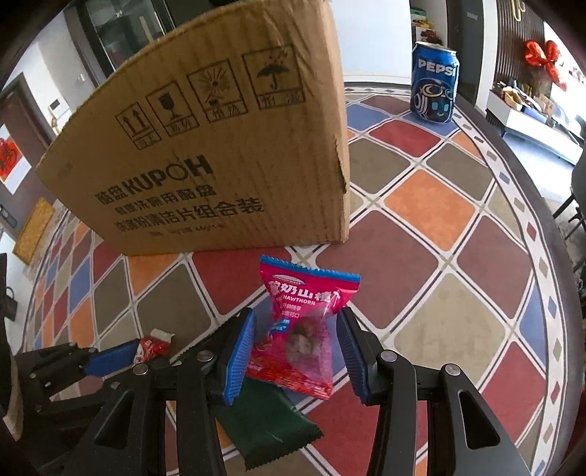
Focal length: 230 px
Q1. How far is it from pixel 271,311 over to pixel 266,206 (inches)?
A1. around 3 inches

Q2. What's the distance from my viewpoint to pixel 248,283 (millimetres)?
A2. around 158 millimetres

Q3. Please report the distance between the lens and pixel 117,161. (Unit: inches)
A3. around 3 inches

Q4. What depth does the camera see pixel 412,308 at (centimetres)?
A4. around 13 centimetres

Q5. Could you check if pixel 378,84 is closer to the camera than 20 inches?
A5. yes

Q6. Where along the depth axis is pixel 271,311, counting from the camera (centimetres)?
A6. around 14 centimetres

